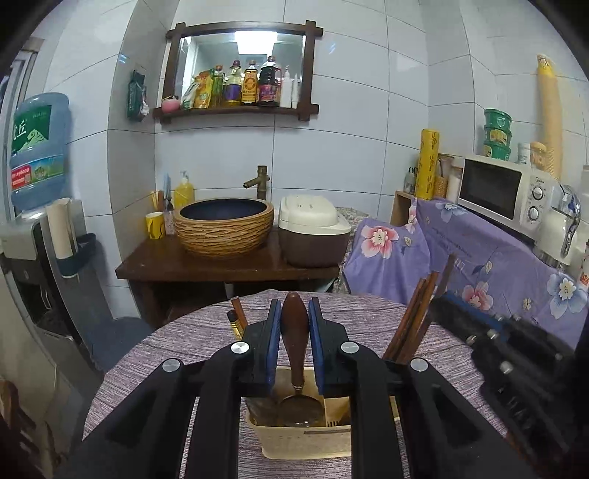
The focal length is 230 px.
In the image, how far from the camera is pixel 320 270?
2.339 ft

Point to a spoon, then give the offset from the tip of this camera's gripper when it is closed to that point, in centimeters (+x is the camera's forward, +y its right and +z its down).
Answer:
(294, 331), offset (-2.1, 0.0, 0.8)

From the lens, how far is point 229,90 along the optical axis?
2.488 ft

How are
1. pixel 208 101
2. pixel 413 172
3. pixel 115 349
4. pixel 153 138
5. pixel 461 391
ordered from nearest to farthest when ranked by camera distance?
pixel 461 391
pixel 115 349
pixel 208 101
pixel 153 138
pixel 413 172

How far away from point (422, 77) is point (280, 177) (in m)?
1.073

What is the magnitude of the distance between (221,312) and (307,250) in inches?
12.25

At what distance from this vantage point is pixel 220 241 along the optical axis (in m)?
0.668

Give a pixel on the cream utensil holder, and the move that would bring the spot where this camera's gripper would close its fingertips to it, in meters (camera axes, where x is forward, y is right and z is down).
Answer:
(305, 440), offset (0.026, 0.010, 0.149)

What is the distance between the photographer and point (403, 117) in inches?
39.15

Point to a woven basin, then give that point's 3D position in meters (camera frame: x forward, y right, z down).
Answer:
(224, 228), at (0.654, -0.212, -0.055)

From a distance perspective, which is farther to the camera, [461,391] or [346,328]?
[346,328]

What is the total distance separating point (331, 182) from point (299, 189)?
0.541ft

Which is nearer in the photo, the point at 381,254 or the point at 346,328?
the point at 346,328

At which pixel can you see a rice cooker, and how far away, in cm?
[313, 235], 64.1 cm

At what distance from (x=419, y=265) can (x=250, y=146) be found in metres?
0.891

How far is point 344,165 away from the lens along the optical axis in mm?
1066

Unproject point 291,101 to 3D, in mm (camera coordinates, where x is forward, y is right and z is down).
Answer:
(836, -16, -631)

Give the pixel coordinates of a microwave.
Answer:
[504,192]

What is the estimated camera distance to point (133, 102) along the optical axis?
1.761 feet

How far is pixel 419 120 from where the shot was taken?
3.307ft

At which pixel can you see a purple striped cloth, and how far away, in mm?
(165, 346), 364 mm

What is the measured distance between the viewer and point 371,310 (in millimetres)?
512

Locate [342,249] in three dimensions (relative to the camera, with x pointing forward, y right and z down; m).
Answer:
(0.715, 0.151, 0.007)
